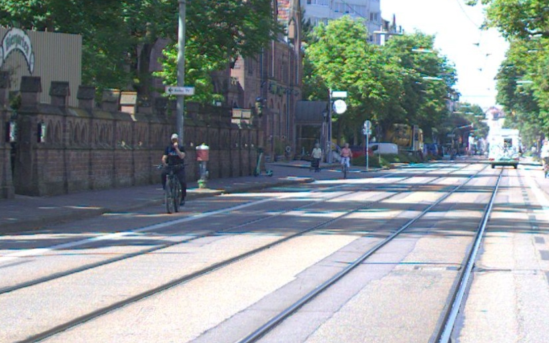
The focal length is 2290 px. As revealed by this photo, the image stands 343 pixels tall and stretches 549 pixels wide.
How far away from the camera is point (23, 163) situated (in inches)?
2062

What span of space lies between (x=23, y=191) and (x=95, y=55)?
20.7 metres

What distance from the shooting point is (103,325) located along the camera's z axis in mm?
17568

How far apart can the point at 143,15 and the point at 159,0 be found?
6.98 ft

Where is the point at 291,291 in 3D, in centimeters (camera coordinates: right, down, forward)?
(16, 113, 2177)

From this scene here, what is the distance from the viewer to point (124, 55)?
77460mm

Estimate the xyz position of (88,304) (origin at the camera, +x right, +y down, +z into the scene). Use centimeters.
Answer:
(-161, 114, 1981)

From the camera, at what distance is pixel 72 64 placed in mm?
68630

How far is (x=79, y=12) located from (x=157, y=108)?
4.05 m

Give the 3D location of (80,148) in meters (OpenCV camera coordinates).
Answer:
(-4.97, -0.59, 58.85)

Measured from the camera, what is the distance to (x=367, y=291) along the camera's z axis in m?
21.9

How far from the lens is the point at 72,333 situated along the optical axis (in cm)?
1688

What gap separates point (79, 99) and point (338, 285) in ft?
120

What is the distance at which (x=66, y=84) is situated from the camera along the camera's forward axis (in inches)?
2692

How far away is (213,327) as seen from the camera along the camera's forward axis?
17.7 m

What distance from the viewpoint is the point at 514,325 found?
727 inches
